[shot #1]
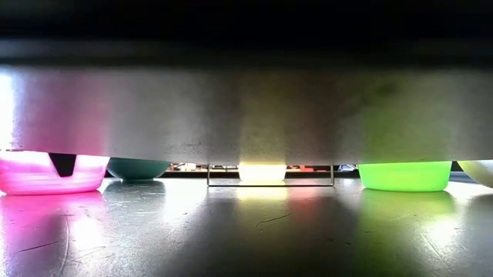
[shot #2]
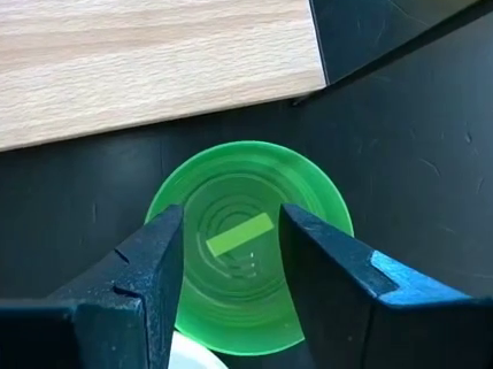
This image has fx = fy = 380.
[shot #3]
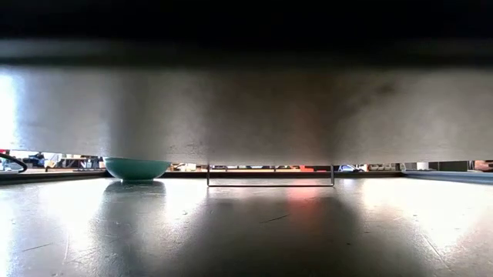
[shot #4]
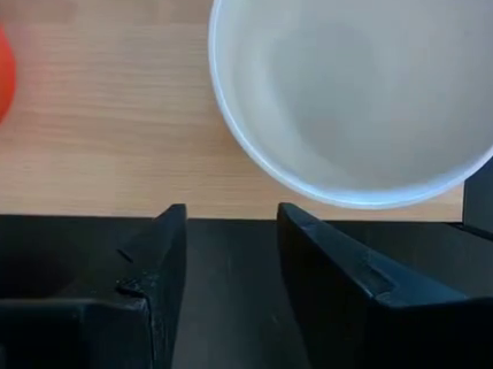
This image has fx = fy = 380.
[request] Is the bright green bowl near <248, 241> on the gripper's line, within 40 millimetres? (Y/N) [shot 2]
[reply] N
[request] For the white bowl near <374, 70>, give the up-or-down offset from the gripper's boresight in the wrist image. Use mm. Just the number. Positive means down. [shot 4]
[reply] -26
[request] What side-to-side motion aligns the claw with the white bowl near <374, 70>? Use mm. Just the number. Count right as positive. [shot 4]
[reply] 95
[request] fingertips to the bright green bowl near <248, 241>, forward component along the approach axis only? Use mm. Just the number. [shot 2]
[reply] 114
